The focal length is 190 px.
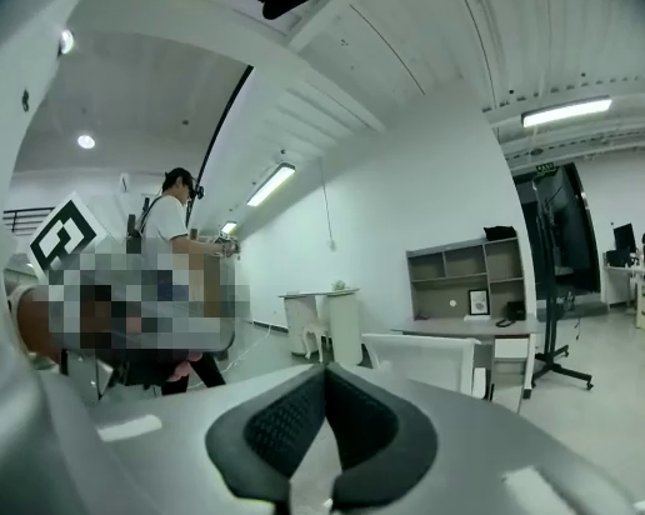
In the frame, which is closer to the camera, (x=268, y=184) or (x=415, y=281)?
(x=415, y=281)

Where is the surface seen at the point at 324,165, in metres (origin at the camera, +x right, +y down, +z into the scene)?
(0.022, -1.255, 2.451)

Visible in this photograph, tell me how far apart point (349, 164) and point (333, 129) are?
487 millimetres

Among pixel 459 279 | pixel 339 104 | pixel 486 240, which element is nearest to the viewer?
pixel 486 240

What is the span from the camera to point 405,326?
129.1cm

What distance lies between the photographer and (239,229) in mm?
4749

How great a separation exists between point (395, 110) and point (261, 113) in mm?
1369

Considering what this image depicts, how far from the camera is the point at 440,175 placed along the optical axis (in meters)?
1.404

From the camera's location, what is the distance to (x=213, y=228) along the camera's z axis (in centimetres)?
419.3

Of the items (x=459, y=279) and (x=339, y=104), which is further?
(x=339, y=104)

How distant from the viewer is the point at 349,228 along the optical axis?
6.991ft

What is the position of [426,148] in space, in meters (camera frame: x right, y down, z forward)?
(0.945, -1.020, 1.480)

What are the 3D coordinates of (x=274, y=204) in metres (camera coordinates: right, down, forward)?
(-0.887, -0.988, 3.392)

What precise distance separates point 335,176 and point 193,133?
3.437 meters

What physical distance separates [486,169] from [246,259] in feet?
14.815

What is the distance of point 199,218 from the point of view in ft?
11.059

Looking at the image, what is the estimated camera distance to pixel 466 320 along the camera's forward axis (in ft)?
3.739

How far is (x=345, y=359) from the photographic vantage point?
1578 millimetres

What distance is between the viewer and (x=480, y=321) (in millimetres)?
1029

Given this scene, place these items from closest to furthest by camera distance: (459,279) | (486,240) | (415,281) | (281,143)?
(486,240)
(459,279)
(415,281)
(281,143)

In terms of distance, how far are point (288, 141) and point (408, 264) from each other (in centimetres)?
203.1

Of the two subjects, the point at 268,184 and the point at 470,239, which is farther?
the point at 268,184

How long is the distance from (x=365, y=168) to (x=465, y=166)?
1.027 meters
